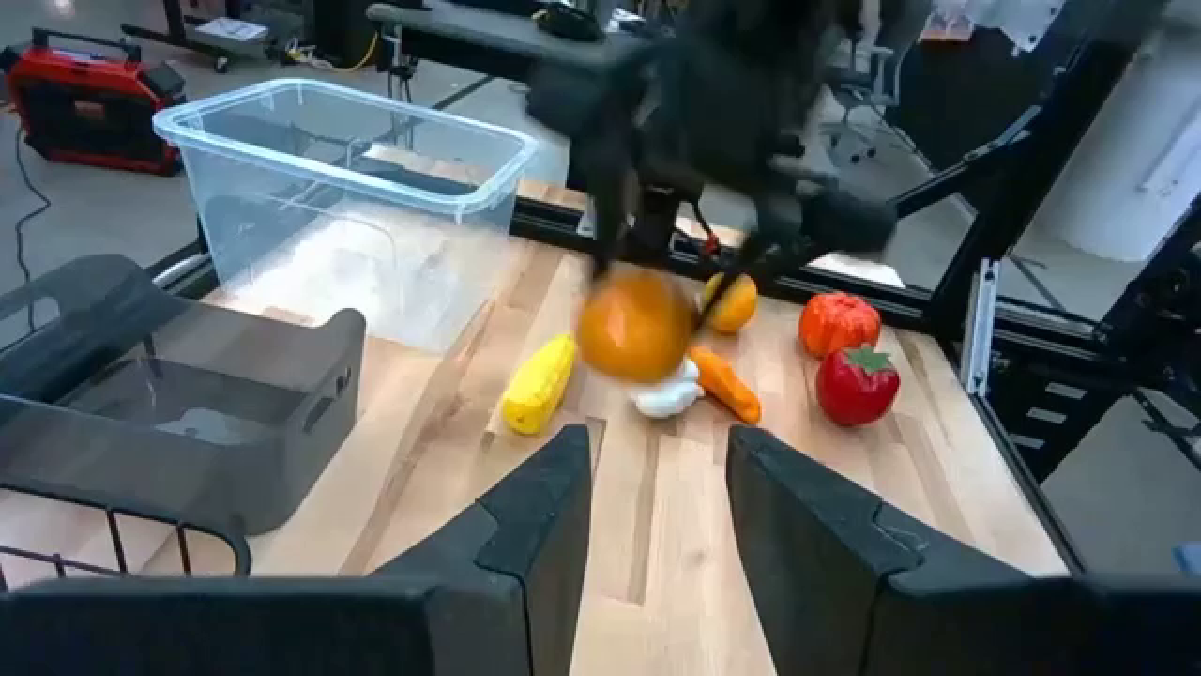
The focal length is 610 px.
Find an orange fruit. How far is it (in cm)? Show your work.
Position in the image: (635, 318)
Edges: (584, 308), (688, 342)
Span in the image = √((688 - 584)² + (342 - 308)²) = 109 px
Physical span ≈ 5.4 cm
Distance from the camera = focal length · physical span / span in the image = 610 · 5.4 / 109 = 30.2 cm
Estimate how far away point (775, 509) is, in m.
0.082
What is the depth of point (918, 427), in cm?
56.4
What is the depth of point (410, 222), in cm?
43.8
